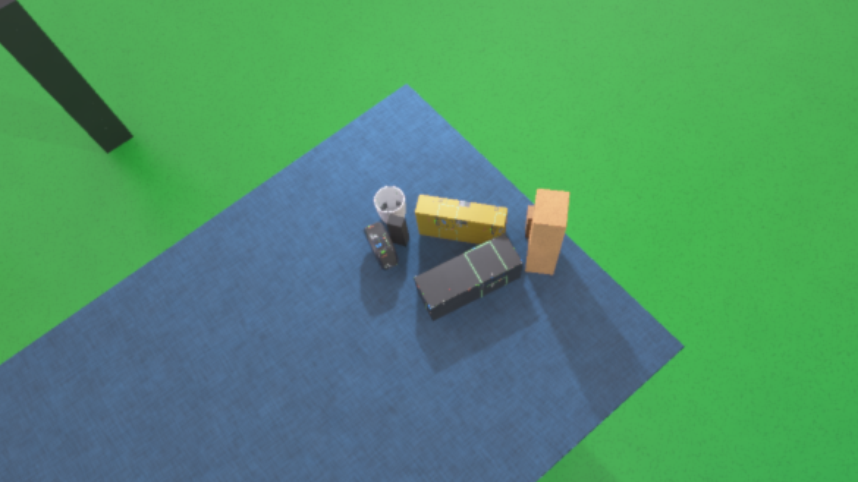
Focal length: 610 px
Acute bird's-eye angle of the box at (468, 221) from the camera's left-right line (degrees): 12
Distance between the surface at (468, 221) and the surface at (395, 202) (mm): 175
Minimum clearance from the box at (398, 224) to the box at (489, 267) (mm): 91
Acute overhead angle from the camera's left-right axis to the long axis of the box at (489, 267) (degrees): 27
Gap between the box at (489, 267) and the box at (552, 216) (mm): 13
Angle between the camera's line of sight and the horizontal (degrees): 63
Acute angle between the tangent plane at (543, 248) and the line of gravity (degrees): 0
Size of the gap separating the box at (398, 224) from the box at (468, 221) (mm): 19
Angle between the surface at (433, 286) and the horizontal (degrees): 0
